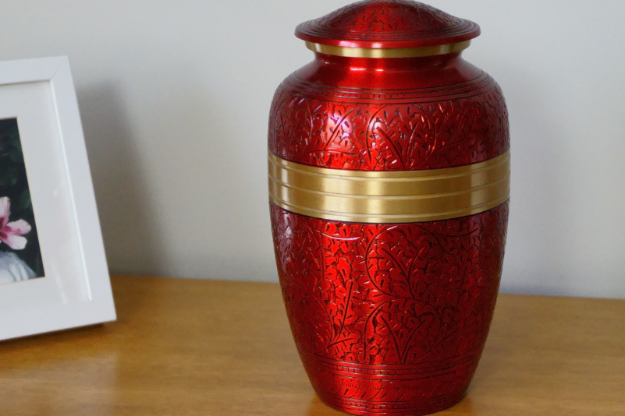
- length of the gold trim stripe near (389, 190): 15 cm
